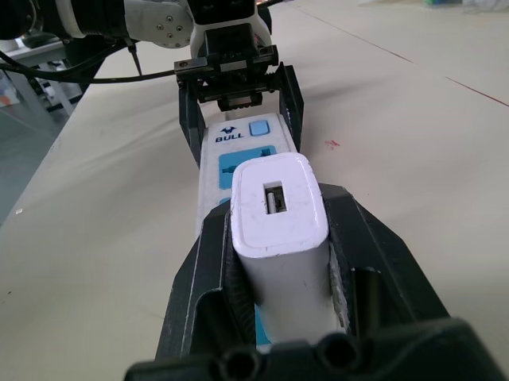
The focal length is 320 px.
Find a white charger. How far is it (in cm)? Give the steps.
Location: (280, 226)
Endpoints: (239, 255), (328, 244)
Span in pixels = sqrt((328 - 239)^2 + (255 - 244)^2) = 90 px
True span: about 2.0 cm
Distance from the camera = focal length * true span / span in pixels = 320 * 2.0 / 90 = 7.1 cm
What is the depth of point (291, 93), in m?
0.215
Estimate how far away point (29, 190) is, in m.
0.265
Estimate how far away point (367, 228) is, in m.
0.068
